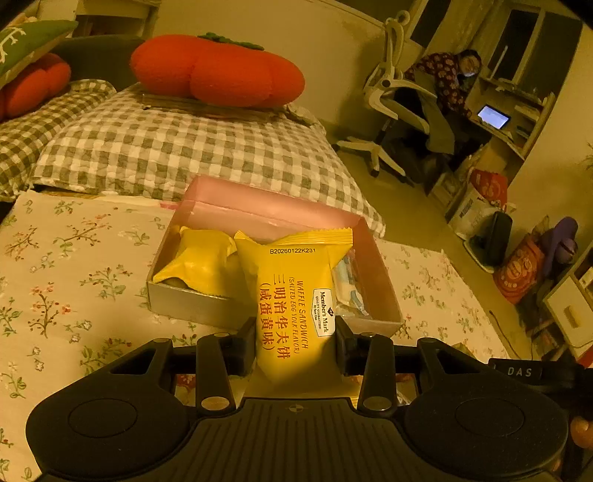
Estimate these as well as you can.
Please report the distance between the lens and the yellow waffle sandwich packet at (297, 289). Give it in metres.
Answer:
0.13 metres
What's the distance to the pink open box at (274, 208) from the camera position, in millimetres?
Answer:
387 millimetres
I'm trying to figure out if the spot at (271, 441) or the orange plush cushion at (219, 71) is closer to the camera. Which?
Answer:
the spot at (271, 441)
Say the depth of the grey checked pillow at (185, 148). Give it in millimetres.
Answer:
343 millimetres
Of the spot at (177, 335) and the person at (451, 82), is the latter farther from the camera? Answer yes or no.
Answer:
yes
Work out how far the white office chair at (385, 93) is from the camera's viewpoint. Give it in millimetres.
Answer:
1396 millimetres
